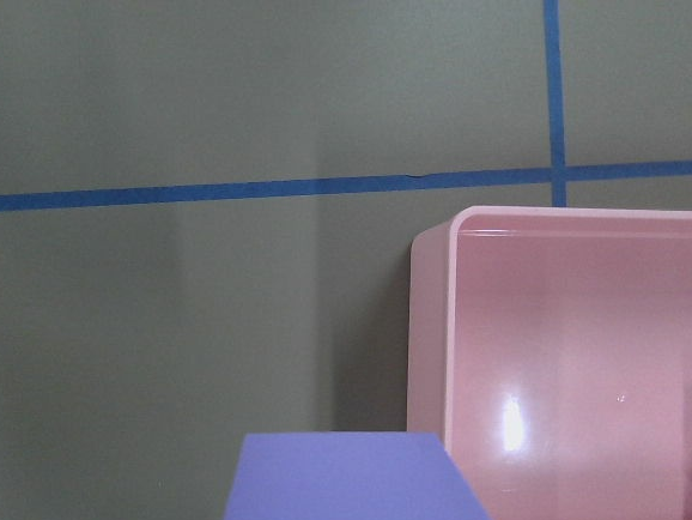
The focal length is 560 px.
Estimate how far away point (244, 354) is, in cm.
37.1
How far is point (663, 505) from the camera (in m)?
0.401
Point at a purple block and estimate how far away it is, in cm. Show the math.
Position in the image: (325, 503)
Edges: (228, 503), (479, 503)
Size in the image = 479 − 228 = 251 px
Actual size ≈ 5.4 cm
Distance = focal length × actual size ÷ size in the image = 560 × 5.4 ÷ 251 = 12.0 cm
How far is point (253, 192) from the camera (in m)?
0.362
